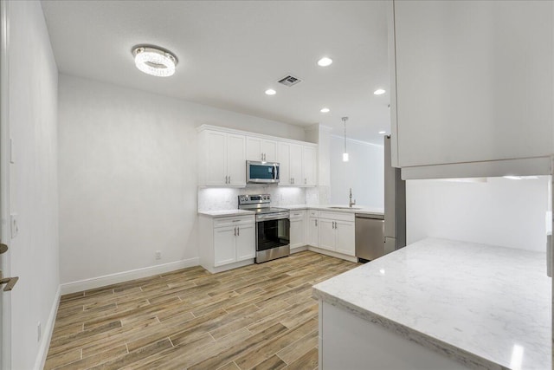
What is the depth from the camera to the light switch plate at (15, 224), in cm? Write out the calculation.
Opposite edges: (14, 213), (14, 237)
True span parallel to the image plane ≈ 12.6 cm
Span in the image = 237 - 213 = 24 px
Focal length ≈ 240 px
Depth = focal length · true span / span in the image = 240 · 12.6 / 24 = 126.0 cm
